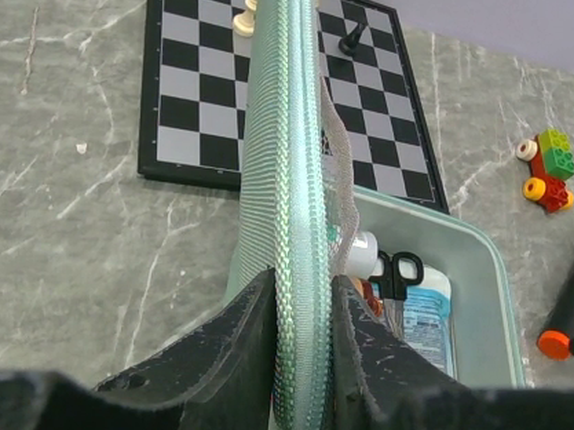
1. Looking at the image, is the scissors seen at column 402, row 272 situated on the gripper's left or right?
Confirmed: right.
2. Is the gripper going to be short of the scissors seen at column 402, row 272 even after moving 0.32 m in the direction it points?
Nope.
